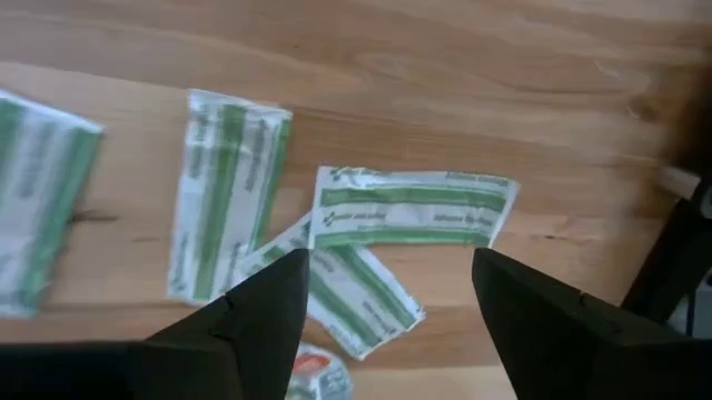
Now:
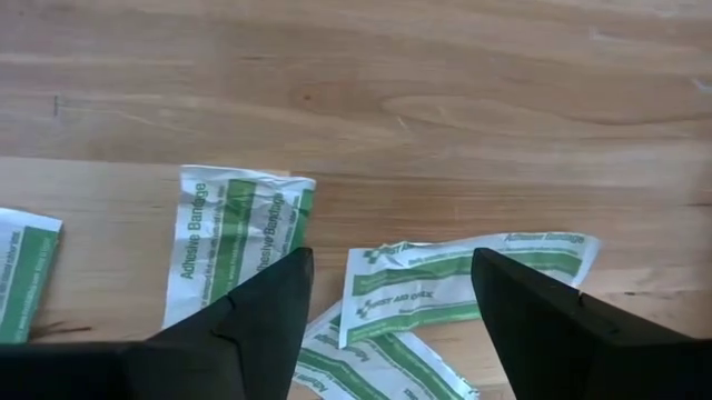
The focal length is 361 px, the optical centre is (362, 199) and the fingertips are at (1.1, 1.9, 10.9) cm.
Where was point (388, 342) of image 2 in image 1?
[349, 256]
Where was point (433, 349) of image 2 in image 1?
[386, 267]
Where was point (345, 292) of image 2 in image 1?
[315, 202]
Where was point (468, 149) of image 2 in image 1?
[418, 100]
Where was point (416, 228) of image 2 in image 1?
[373, 158]
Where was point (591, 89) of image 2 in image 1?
[514, 62]
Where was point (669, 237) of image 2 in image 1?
[580, 191]
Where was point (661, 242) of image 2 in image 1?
[574, 195]
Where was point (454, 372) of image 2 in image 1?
[404, 291]
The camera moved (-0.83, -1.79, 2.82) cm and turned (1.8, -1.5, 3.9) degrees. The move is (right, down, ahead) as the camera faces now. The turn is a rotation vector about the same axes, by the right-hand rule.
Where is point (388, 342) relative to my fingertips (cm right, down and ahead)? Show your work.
In image 1: (349, 256)
Lens distortion: small
With the camera's turn undone = (349, 256) rotated by (-1.8, 1.5, -3.9) degrees = (363, 268)
Shift in y = 268 − 342 = -74 px
Pixels from centre = 268 − 199 = 69 px
Depth = (focal length × move down − pixels from centre × move ahead) ÷ shift = (361 × (-1.79) − 69 × 2.82) ÷ (-74) = (-646.19 − 194.58) ÷ (-74) = -840.77 ÷ (-74) = 11.4 cm
Right of the camera = (x − centre x) × depth ÷ focal length = (388 − 362) × 11.4 ÷ 361 = 0.8 cm
Down from the camera = (y − centre y) × depth ÷ focal length = (342 − 199) × 11.4 ÷ 361 = 4.5 cm
Offset = (right, down, depth) − fingertips = (0.8, 4.5, 11.4) − (1.1, 1.9, 10.9) = (-0.3, 2.6, 0.5) cm
Would closing now pinch that exact spot? no
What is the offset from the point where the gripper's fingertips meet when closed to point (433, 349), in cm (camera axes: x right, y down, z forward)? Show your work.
In image 1: (386, 267)
Lens distortion: small
With the camera's turn undone = (386, 267) rotated by (-1.8, 1.5, -3.9) degrees = (401, 277)
Shift in y = 277 − 349 = -72 px
Pixels from centre = 277 − 199 = 78 px
Depth = (focal length × move down − pixels from centre × move ahead) ÷ shift = (361 × (-1.79) − 78 × 2.82) ÷ (-72) = (-646.19 − 219.96) ÷ (-72) = -866.15 ÷ (-72) = 12.0 cm
Right of the camera = (x − centre x) × depth ÷ focal length = (433 − 362) × 12.0 ÷ 361 = 2.4 cm
Down from the camera = (y − centre y) × depth ÷ focal length = (349 − 199) × 12.0 ÷ 361 = 5.0 cm
Offset = (right, down, depth) − fingertips = (2.4, 5.0, 12.0) − (1.1, 1.9, 10.9) = (1.3, 3.1, 1.1) cm
Would closing now pinch that exact spot? no
